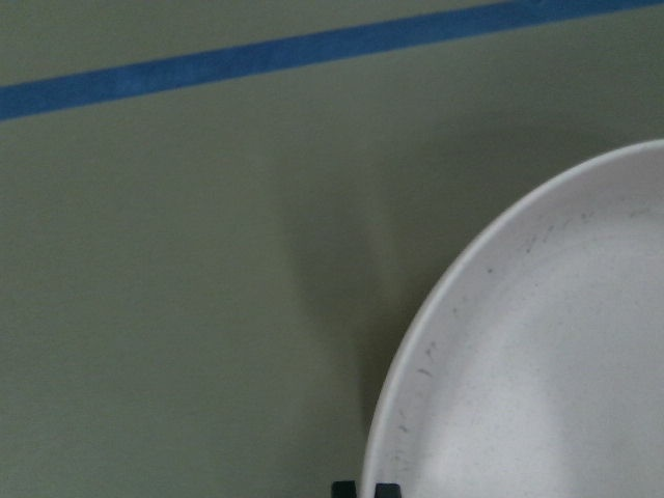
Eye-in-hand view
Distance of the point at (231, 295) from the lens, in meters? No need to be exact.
Approx. 0.17 meters.
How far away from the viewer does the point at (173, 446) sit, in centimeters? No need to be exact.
Approx. 17 centimeters.
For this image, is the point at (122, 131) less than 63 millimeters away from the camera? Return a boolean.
False
